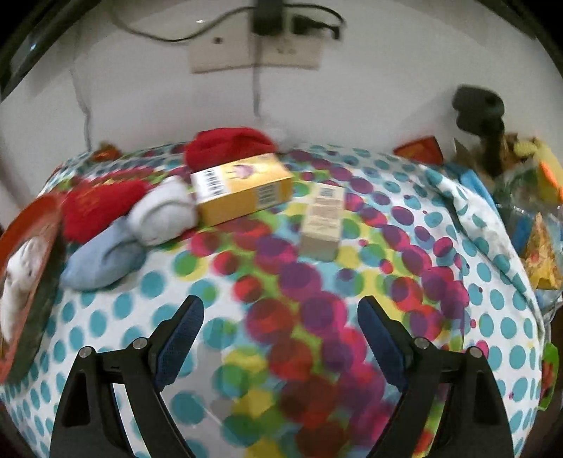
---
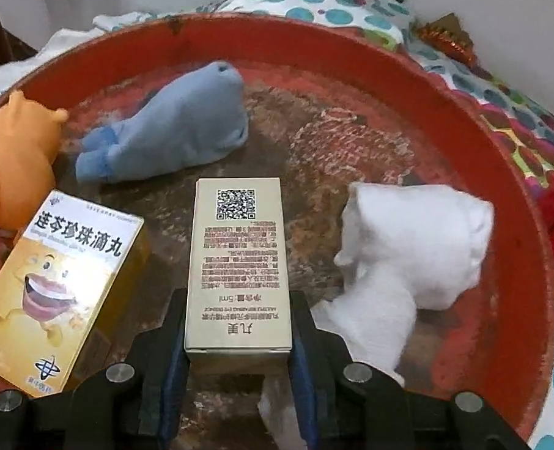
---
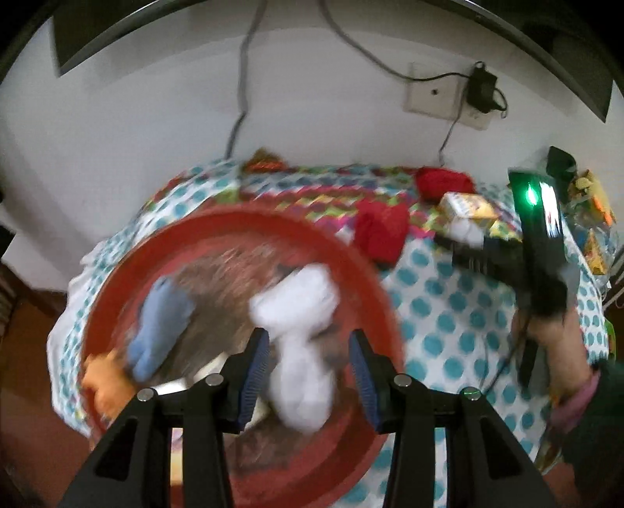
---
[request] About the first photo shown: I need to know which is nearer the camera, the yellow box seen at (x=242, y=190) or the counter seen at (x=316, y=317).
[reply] the counter
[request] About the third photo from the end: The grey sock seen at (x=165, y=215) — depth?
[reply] 151 millimeters
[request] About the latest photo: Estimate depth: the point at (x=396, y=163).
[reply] 374 millimeters
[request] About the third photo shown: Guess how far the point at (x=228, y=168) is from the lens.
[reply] 343 millimeters
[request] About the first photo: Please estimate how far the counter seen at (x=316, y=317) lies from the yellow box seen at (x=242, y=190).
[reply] 115 millimeters
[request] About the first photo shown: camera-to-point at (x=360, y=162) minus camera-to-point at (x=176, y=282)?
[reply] 108 millimeters
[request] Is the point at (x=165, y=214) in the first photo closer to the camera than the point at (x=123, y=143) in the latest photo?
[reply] yes
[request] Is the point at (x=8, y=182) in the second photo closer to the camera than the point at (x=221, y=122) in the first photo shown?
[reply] yes
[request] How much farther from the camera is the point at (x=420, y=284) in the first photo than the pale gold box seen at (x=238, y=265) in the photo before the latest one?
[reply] 43 millimeters
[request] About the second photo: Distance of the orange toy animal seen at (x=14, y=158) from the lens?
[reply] 135 millimeters
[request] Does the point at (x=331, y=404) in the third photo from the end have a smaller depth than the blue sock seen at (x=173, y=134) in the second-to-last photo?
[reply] yes
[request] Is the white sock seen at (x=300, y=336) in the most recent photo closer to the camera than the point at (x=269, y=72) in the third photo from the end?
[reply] yes
